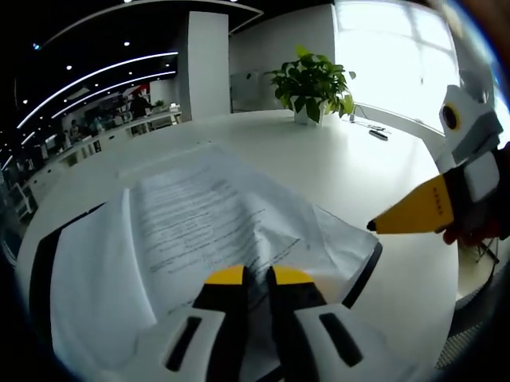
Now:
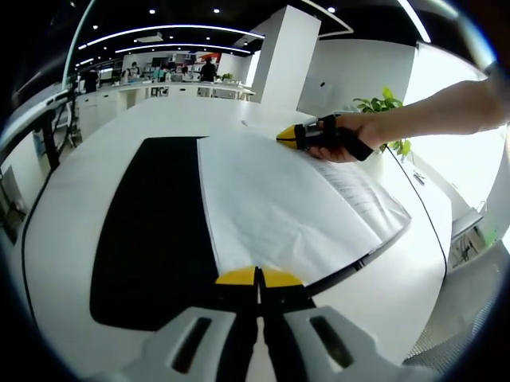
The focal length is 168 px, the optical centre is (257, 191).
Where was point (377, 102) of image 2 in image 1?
[290, 66]
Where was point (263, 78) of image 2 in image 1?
[186, 94]
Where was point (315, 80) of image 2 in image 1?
[241, 75]
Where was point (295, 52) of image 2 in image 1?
[211, 56]
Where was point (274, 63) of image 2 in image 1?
[193, 74]
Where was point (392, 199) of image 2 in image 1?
[315, 224]
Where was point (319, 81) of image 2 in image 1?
[244, 74]
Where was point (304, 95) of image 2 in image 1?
[235, 94]
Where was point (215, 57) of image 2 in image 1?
[144, 89]
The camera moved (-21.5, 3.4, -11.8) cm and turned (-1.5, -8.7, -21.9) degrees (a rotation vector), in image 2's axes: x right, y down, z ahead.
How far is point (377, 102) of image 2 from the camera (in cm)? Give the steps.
Match in image 1: (290, 66)
Lens distortion: too large to triangulate
Depth ≈ 60.8 cm
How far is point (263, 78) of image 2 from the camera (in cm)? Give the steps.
Match in image 1: (186, 94)
Lens distortion: too large to triangulate
Depth ≈ 239.2 cm
